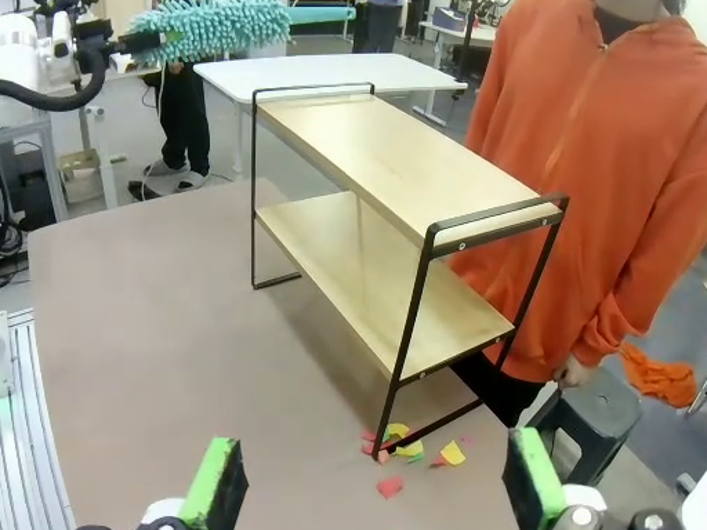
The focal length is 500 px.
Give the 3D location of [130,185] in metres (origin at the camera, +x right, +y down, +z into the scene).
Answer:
(-1.283, -0.471, 2.669)

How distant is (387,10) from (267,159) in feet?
6.06

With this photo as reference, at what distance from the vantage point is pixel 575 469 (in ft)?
4.38

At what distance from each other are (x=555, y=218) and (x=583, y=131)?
172 mm

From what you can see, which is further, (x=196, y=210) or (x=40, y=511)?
(x=196, y=210)

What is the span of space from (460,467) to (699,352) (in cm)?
234.3

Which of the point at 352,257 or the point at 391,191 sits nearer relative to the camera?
the point at 391,191

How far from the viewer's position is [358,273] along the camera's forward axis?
689mm

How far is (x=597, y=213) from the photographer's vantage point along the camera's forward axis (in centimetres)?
63.8

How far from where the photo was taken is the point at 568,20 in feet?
2.01

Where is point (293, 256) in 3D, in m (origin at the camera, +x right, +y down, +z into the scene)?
(-0.085, -0.013, 0.707)

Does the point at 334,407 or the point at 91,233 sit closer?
the point at 334,407

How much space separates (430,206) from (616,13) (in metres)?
0.41

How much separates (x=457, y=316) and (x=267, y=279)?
403 mm

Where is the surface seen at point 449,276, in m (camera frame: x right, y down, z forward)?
(0.138, 0.016, 0.709)

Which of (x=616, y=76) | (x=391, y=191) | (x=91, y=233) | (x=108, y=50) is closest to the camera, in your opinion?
(x=391, y=191)

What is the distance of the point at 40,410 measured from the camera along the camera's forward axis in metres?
0.76

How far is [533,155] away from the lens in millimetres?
705

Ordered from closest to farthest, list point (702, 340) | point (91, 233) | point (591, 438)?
point (91, 233), point (591, 438), point (702, 340)

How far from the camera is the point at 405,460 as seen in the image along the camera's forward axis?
2.083 ft

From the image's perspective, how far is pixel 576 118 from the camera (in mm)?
619

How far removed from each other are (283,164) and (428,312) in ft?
8.72

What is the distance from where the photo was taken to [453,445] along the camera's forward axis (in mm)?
659
